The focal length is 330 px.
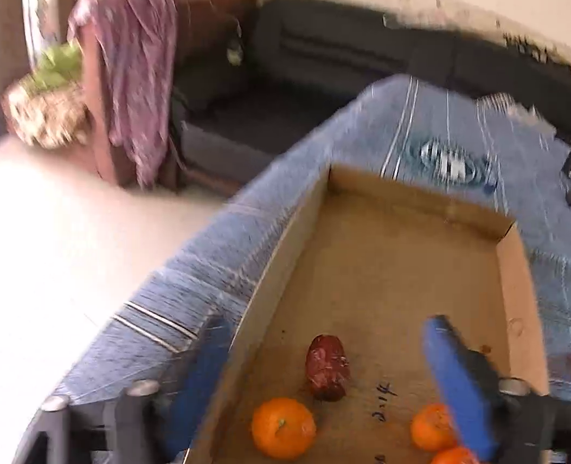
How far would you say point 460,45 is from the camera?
1.069 meters

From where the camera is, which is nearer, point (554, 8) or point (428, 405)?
point (428, 405)

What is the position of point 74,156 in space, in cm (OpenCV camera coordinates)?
(-117.6, -40.3, 154.0)

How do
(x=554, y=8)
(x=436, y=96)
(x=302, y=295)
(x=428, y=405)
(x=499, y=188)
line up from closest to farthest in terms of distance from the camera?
(x=428, y=405) < (x=302, y=295) < (x=499, y=188) < (x=436, y=96) < (x=554, y=8)

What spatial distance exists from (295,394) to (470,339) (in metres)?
0.145

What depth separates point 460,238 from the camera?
30.7 centimetres

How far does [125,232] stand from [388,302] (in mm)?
1297

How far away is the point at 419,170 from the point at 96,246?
128.8 centimetres

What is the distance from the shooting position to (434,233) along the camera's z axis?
1.014 feet

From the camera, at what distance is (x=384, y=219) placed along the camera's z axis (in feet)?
1.044

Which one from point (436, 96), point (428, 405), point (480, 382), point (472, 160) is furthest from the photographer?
point (436, 96)

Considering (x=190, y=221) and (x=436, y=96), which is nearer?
(x=436, y=96)

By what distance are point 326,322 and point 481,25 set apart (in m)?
1.589

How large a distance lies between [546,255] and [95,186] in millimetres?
1773

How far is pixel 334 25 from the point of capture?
1267 mm

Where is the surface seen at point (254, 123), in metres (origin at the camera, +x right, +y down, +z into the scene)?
(-0.126, -0.417, 1.238)

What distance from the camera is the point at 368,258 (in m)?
0.281

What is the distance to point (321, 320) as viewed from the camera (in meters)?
0.235

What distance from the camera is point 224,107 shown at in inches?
52.24

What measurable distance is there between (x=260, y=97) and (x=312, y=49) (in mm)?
325

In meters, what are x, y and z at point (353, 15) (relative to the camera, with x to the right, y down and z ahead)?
(0.268, -0.957, 1.225)

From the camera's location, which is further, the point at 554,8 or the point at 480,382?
the point at 554,8

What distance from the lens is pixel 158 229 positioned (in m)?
1.324
